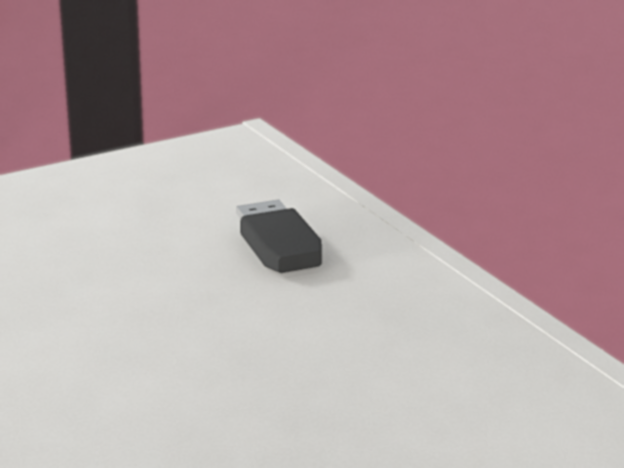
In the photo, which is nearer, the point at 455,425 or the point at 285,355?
the point at 455,425

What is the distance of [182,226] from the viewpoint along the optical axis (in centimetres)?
37.1

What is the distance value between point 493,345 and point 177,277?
0.298 ft

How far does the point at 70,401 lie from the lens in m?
0.290

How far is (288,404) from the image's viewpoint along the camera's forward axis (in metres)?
0.291

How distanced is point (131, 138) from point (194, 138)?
212.0cm

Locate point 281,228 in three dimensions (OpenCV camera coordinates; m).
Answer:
(-0.009, -0.002, 0.356)

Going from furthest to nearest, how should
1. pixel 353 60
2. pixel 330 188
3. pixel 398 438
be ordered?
1. pixel 353 60
2. pixel 330 188
3. pixel 398 438

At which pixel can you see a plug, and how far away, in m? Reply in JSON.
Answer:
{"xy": [280, 236], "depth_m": 0.351}

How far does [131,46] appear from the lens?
2.423 metres

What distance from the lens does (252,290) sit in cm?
33.8

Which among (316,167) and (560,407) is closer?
(560,407)

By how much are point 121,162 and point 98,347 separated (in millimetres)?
114

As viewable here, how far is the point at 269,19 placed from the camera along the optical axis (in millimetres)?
4122

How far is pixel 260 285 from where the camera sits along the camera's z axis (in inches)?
13.42

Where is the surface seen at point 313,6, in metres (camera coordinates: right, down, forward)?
(0.005, -0.795, 4.259)

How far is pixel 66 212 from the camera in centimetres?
37.7

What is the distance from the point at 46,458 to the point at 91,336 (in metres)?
0.050
